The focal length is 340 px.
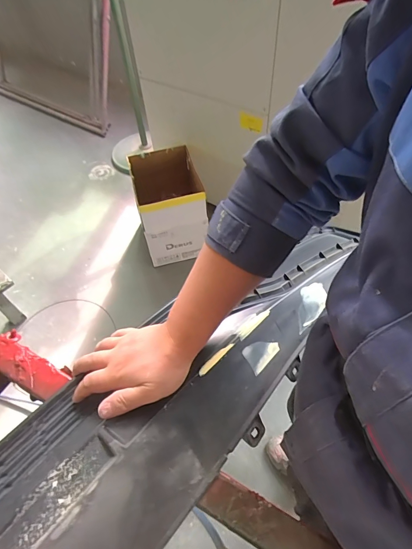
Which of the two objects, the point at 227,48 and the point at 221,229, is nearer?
the point at 221,229

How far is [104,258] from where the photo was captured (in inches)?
64.38

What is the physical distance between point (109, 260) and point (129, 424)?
1.342m

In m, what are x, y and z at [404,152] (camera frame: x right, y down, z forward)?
(0.110, -0.067, 0.191)

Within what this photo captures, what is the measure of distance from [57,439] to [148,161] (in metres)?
1.287

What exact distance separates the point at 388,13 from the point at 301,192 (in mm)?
134

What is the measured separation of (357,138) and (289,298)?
0.255 metres

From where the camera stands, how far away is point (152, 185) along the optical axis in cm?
149.6

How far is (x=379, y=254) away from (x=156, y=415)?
26.9cm

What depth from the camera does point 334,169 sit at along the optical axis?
281 millimetres

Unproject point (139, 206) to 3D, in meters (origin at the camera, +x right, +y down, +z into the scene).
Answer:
(-0.246, -0.254, 1.290)

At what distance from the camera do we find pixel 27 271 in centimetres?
160.9

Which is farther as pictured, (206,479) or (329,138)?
(206,479)

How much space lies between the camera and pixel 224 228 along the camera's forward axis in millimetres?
343

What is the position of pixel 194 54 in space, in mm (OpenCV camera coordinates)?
(-37, -718, 1134)

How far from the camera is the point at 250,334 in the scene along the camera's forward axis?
0.431 m

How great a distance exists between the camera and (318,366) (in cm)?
33.8

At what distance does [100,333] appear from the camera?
1.407 metres

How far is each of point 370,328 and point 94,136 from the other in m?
2.465

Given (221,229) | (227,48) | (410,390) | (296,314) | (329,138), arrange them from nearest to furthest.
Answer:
1. (410,390)
2. (329,138)
3. (221,229)
4. (296,314)
5. (227,48)

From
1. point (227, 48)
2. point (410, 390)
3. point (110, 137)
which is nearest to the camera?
point (410, 390)

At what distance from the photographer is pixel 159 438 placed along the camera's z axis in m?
0.353

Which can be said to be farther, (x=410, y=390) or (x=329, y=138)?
(x=329, y=138)
